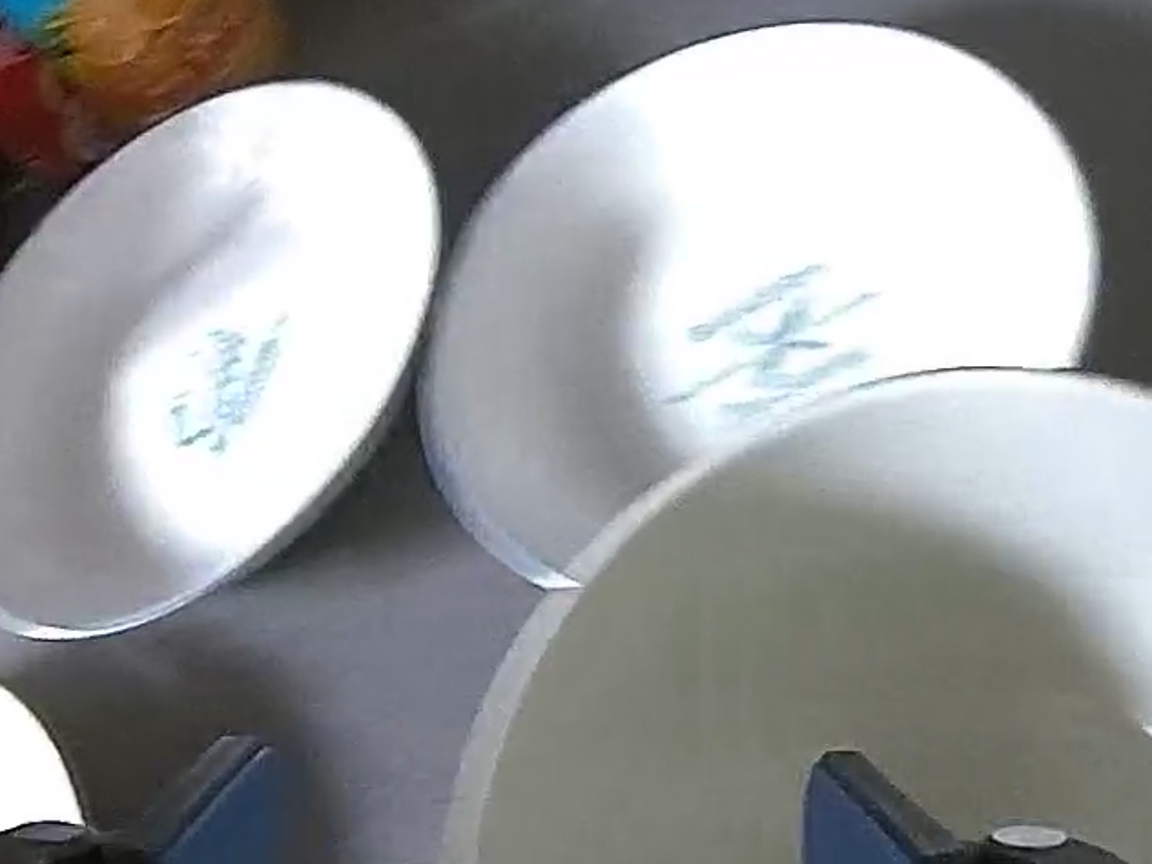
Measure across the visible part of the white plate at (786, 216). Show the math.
Real size ~ 18.4 cm
Edge pixels: (421, 405), (1054, 129)
Apparent size = sqrt((1054 - 421)**2 + (405 - 129)**2) = 691 px
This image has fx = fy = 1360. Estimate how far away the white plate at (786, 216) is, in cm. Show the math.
Depth = focal length * real size / apparent size = 1360 * 18.4 / 691 = 36.2 cm
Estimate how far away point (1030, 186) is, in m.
0.325
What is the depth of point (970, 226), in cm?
34.4
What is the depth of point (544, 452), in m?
0.366
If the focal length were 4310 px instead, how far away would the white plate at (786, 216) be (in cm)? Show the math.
Depth = focal length * real size / apparent size = 4310 * 18.4 / 691 = 114.8 cm
